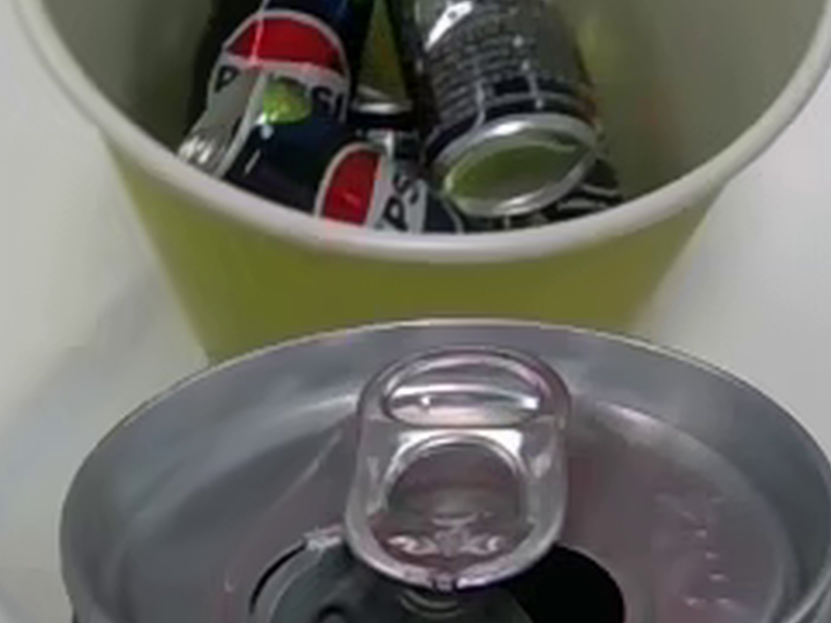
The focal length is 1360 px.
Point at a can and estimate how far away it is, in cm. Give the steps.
Pixel: (486, 57)
Edges: (402, 60), (562, 14)
Apparent span = √((562 - 402)² + (60 - 14)²) = 166 px
Physical span ≈ 4.9 cm
Distance from the camera = focal length × physical span / apparent span = 1360 × 4.9 / 166 = 40.1 cm
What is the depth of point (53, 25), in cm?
30.5
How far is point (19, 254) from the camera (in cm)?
52.7
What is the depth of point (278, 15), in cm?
40.6
